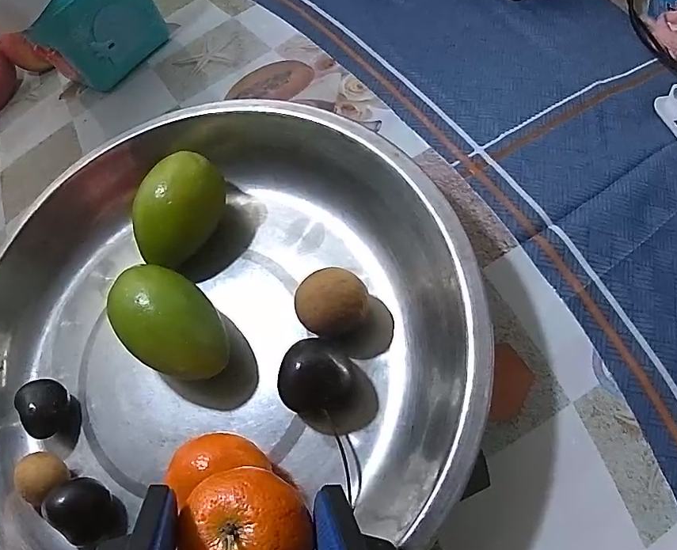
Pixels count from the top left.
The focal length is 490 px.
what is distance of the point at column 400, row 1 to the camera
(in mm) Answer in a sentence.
In camera coordinates, the point at column 400, row 1 has a depth of 282 millimetres.
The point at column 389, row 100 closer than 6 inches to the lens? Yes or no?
No
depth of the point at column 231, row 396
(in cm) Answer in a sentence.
The point at column 231, row 396 lies at roughly 18.2 centimetres from the camera.
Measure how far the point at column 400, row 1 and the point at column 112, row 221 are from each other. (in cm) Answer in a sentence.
The point at column 400, row 1 and the point at column 112, row 221 sit about 22.6 centimetres from each other.
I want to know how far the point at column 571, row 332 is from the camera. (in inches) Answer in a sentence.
The depth of the point at column 571, row 332 is 6.7 inches.
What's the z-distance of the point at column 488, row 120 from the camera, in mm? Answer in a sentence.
From the lens, the point at column 488, row 120 is about 222 millimetres away.
